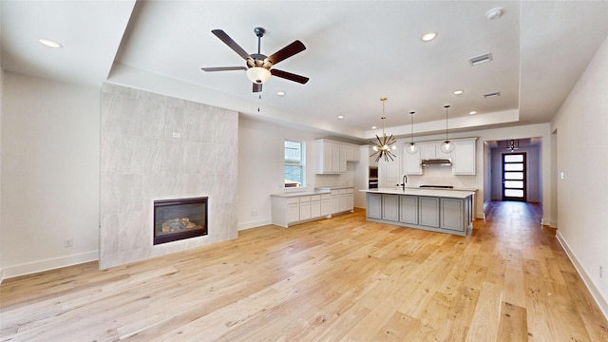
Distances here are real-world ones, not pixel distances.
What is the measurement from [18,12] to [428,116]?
695cm

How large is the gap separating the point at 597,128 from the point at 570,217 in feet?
6.45

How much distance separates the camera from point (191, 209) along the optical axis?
418cm

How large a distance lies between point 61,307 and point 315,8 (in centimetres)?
381

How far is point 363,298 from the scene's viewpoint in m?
2.47

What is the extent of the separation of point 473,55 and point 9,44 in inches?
202

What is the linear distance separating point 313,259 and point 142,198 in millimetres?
2797

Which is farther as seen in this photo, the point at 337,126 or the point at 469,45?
the point at 337,126

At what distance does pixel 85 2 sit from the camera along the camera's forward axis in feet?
5.99

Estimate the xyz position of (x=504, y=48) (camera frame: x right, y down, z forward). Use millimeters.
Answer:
(2368, -1439, 2762)

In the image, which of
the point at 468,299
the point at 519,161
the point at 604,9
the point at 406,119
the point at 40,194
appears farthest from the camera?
the point at 519,161

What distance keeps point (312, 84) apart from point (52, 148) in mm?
3859

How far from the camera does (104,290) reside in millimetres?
2672

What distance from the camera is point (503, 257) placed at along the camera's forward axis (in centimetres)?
359

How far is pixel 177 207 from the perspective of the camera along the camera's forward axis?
4.01 m

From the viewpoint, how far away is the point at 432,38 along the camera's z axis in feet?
8.44

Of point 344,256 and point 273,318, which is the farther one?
point 344,256

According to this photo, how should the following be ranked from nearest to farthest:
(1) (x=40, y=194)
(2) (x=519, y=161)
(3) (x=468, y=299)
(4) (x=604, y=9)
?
(4) (x=604, y=9), (3) (x=468, y=299), (1) (x=40, y=194), (2) (x=519, y=161)

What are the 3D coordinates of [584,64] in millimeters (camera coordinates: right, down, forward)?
(3154, -1201, 2633)

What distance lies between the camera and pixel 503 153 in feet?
36.3

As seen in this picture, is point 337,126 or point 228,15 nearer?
point 228,15

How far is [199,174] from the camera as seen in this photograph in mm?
4238

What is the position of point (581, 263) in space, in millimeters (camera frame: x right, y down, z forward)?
(3471, 1157, 2928)
